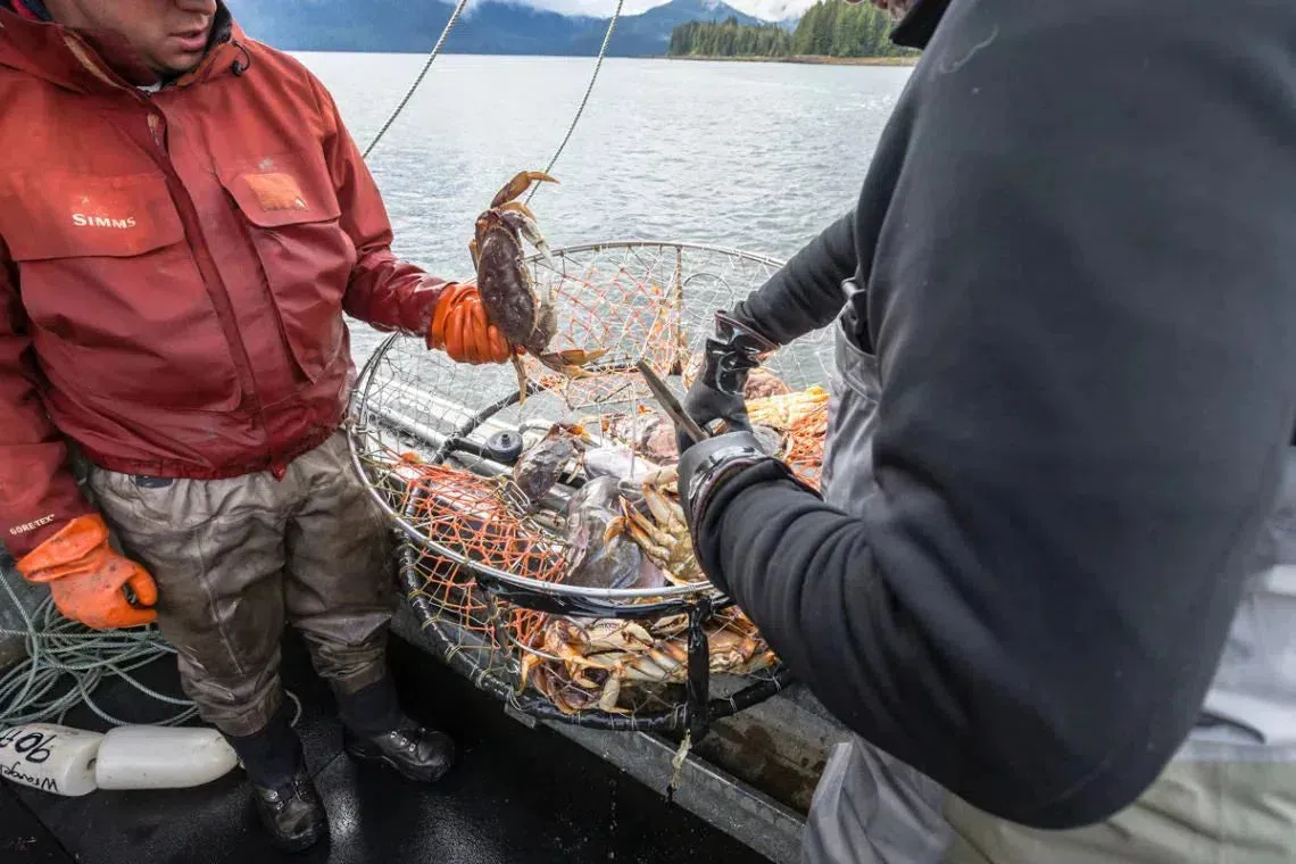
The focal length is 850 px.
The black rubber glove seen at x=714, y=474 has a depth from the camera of 0.808 metres.
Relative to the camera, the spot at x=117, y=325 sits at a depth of 1.190 metres.
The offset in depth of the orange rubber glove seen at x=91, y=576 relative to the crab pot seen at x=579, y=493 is -0.281 metres.
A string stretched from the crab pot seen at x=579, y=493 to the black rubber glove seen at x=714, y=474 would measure 0.767 metres.
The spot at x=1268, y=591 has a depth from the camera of 0.674 metres.
